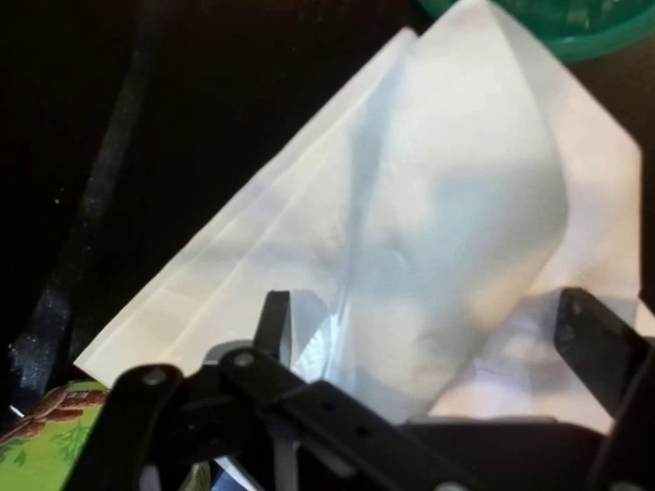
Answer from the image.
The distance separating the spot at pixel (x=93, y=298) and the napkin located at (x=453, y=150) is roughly 15 centimeters.
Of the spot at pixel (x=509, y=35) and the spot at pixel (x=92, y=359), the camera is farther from the spot at pixel (x=92, y=359).
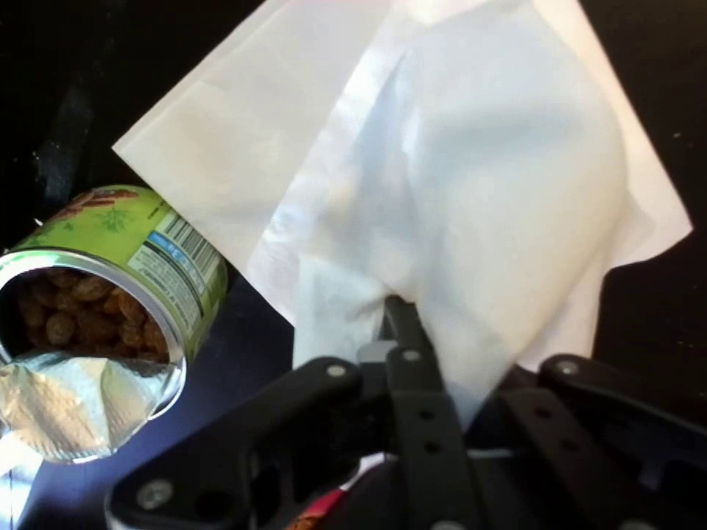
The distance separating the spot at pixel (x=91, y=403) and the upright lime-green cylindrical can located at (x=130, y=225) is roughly 7 centimeters.
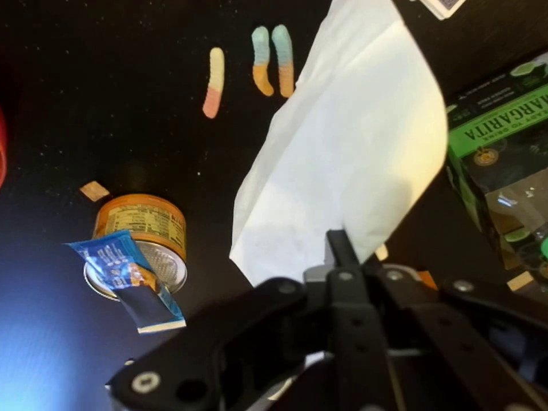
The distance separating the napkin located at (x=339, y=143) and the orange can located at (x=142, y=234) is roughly 23 centimeters.
